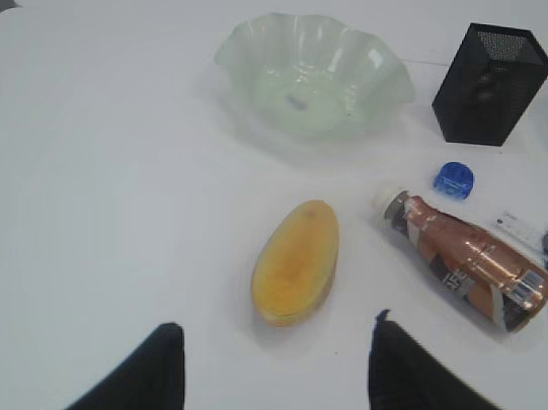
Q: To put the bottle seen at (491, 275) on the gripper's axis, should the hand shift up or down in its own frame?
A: down
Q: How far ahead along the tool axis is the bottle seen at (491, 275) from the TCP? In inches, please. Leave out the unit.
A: 10.2
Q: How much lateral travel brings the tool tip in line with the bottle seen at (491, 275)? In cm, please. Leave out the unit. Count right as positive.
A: 17.5
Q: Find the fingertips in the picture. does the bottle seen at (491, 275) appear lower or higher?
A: higher
